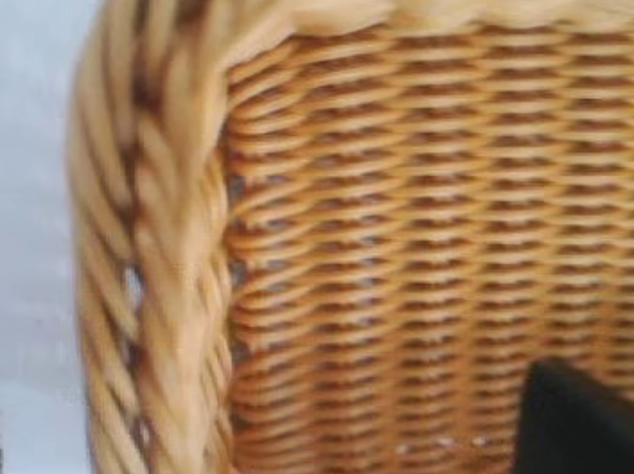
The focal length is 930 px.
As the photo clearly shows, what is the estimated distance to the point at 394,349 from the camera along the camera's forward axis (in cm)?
23.2

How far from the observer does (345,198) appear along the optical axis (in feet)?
0.69

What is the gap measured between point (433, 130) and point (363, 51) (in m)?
0.03

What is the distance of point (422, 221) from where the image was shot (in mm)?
220

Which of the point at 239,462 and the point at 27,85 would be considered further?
the point at 239,462

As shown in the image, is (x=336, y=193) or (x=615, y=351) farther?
(x=615, y=351)

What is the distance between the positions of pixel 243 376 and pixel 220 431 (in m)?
0.01

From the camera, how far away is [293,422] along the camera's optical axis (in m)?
0.23

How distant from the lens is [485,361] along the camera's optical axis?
0.24 meters

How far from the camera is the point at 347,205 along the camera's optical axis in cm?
21.1

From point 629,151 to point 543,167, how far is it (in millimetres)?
21

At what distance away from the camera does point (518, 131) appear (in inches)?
8.55

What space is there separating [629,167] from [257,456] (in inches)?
4.52

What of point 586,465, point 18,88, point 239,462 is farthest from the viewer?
point 239,462

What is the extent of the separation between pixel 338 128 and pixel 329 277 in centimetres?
3.6

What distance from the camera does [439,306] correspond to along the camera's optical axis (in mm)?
230

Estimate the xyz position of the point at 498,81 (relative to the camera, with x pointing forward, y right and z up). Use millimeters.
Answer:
(211, 41, 35)

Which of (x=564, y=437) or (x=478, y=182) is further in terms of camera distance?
(x=478, y=182)

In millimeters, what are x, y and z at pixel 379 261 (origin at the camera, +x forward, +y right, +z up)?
(221, 15, -6)

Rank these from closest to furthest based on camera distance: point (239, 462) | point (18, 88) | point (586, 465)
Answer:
point (586, 465) < point (18, 88) < point (239, 462)

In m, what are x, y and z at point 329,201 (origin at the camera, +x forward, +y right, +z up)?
(0.211, 0.003, 0.008)

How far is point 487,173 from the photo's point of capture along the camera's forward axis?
22.0cm
